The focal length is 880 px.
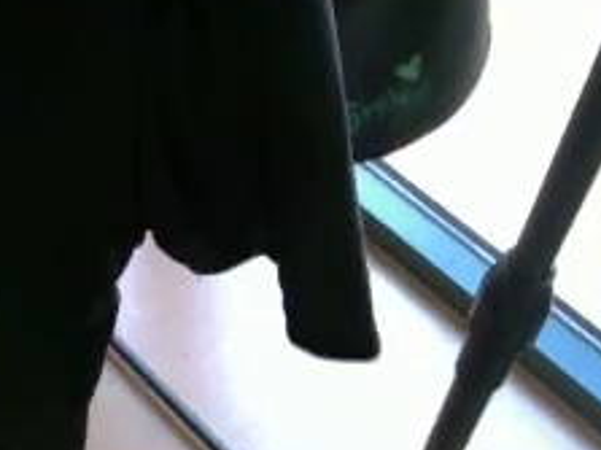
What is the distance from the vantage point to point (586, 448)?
1.218 meters

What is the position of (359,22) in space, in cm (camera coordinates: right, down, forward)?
(3.7, -12.9, 58.6)

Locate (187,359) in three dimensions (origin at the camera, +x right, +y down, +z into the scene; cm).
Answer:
(-16.7, 20.0, 125.3)

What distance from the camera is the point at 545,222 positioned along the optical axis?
0.358 metres

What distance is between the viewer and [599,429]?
1242mm

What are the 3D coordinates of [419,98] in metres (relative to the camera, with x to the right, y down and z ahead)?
(0.086, -0.091, 0.662)

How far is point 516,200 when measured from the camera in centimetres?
141.0

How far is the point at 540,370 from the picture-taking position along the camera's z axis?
1286 mm

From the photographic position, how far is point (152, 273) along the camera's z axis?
1.352 m

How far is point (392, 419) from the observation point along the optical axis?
1219 millimetres

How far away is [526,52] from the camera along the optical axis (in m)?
1.331

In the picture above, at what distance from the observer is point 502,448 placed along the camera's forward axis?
1207 mm
